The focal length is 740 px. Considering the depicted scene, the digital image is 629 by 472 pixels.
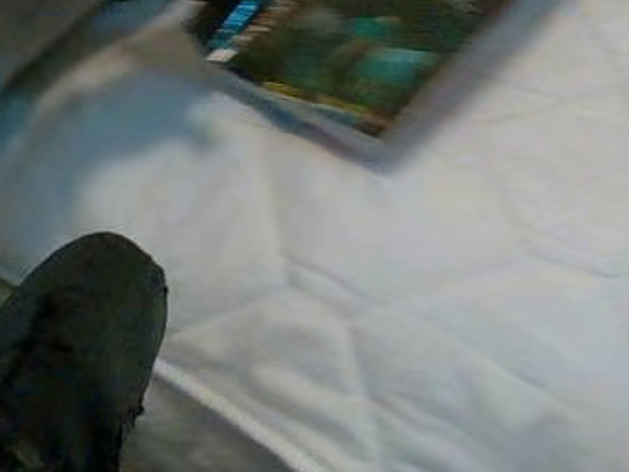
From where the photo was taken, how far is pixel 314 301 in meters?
0.355

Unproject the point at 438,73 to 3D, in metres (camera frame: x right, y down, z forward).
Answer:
(0.062, -0.081, 0.365)

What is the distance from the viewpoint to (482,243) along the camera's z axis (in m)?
0.341

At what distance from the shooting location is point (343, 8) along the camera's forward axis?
39.2cm

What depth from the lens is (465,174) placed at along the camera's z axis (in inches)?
14.32

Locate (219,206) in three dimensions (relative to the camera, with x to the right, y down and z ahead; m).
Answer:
(-0.049, -0.015, 0.390)

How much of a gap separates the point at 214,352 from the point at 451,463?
12.7 centimetres

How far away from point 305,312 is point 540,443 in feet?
0.397

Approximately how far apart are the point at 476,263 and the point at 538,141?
0.079 metres

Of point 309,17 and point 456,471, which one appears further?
point 309,17

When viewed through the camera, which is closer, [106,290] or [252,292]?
[106,290]

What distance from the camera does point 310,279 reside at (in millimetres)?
359

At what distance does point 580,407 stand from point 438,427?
6.0 cm

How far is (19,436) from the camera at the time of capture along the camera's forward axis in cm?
6.4

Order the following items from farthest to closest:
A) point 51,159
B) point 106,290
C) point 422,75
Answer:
point 51,159 → point 422,75 → point 106,290

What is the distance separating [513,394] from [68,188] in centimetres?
26.8

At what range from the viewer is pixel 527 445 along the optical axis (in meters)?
0.303

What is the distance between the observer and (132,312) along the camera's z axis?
91 millimetres

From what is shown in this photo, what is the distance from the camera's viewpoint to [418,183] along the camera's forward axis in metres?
0.366

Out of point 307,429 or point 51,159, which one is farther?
point 51,159

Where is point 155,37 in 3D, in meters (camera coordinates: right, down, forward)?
(-0.097, -0.121, 0.455)

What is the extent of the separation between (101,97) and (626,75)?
11.79 inches

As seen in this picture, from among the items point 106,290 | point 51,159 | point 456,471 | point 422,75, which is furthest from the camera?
point 51,159
